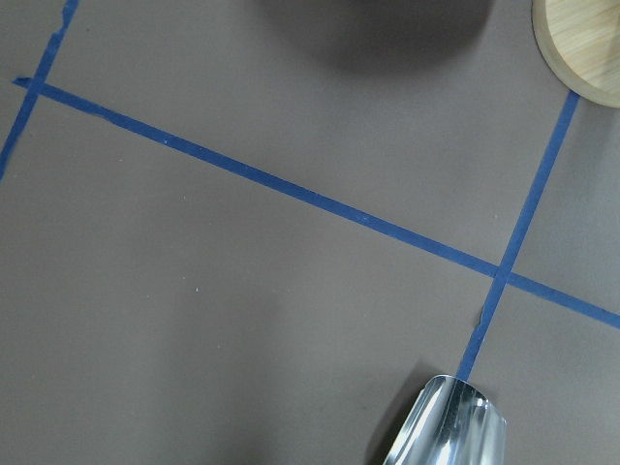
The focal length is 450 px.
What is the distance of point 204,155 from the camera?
0.355 metres

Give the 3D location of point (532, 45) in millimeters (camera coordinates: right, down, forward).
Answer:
(179, -151, 362)

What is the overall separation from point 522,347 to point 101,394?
334 mm

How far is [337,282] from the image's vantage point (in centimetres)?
35.5

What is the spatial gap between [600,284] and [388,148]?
0.201 meters

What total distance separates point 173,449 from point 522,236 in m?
0.322

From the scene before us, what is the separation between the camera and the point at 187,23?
14.09 inches

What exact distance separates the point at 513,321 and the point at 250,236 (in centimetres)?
22.0

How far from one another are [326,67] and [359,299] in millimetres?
188

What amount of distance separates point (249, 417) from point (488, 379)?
0.191m

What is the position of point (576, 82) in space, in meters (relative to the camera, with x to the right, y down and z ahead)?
(0.211, -0.118, 0.354)

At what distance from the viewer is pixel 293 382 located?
353mm

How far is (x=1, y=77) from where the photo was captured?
0.355 meters

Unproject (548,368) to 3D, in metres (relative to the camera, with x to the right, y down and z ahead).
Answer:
(0.189, 0.110, 0.356)

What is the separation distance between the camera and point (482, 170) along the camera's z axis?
0.359 metres

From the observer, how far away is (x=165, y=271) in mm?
353

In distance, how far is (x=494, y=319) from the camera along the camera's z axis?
35.6cm

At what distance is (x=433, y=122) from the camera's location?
35.9cm
